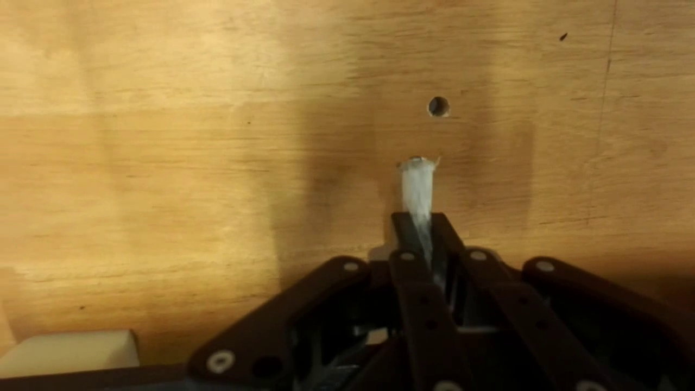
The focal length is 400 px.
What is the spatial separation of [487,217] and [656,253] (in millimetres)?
98

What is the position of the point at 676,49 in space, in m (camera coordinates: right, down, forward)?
(0.154, -0.070, 0.188)

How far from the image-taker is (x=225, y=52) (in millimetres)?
183

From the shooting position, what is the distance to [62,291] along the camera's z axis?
8.60 inches

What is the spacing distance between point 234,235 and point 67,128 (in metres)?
0.094

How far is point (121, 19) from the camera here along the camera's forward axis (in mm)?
178

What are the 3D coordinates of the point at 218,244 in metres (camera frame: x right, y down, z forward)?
(-0.070, 0.025, 0.212)

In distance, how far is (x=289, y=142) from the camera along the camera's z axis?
19.6cm

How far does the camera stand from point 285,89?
18.9 cm

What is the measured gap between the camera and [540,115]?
195 mm

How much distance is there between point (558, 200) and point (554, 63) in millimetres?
69

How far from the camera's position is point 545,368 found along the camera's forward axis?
7.4cm

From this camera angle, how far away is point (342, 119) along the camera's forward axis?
19.4 centimetres

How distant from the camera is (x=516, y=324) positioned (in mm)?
89

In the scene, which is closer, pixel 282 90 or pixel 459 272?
pixel 459 272

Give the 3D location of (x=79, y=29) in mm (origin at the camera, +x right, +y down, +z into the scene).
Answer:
(-121, -76, 179)

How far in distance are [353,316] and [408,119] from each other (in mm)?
108

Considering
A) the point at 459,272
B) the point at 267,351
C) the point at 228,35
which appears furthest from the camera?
the point at 228,35

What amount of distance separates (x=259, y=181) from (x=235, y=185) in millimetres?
12

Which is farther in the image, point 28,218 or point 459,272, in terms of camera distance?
point 28,218

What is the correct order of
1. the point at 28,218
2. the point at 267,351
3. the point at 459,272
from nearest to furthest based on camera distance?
1. the point at 267,351
2. the point at 459,272
3. the point at 28,218
